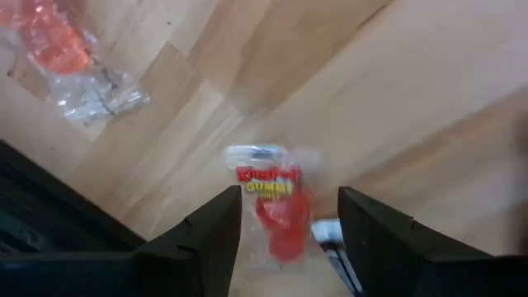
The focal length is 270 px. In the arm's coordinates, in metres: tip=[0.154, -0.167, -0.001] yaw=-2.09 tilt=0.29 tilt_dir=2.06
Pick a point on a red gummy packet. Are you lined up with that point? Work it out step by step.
Red gummy packet: pixel (276, 209)
Where the gripper would land: (292, 188)
Error right in the picture ≈ -0.006 m
Error up in the picture ≈ -0.012 m
Picture right, in the arm's axes = (cos(yaw), sin(yaw)) = (cos(-2.09), sin(-2.09)) = (-0.496, -0.868)
Picture up, in the arm's axes = (-sin(yaw), cos(yaw)) = (0.868, -0.496)
Move = error right × picture right + error up × picture up = -0.006 × (-0.496, -0.868) + (-0.012) × (0.868, -0.496) = (-0.007, 0.011) m
New position = tip + move = (0.154, -0.167) + (-0.007, 0.011) = (0.147, -0.156) m
Length of the move = √((-0.007)² + 0.011²) = 0.013 m
Lined up (within 0.02 m)? 0.013 < 0.02, so yes
